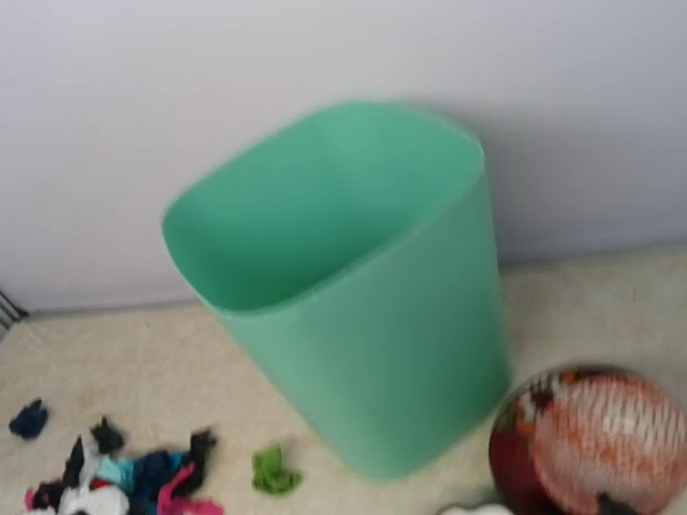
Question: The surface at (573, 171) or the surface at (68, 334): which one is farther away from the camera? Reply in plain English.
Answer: Looks like the surface at (68, 334).

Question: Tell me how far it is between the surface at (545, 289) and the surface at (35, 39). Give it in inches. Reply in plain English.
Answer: The distance is about 24.3 inches.

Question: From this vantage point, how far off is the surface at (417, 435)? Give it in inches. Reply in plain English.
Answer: Roughly 16.6 inches from the viewpoint.

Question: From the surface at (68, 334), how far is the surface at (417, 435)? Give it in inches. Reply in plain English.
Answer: roughly 24.8 inches

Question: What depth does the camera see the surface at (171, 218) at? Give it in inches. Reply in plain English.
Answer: Depth: 16.5 inches.

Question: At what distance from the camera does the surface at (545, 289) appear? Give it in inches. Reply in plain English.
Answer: About 22.3 inches from the camera.

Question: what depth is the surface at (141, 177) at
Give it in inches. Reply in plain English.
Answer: That's 25.5 inches.

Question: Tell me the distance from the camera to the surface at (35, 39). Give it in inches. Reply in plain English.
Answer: The depth is 20.9 inches.

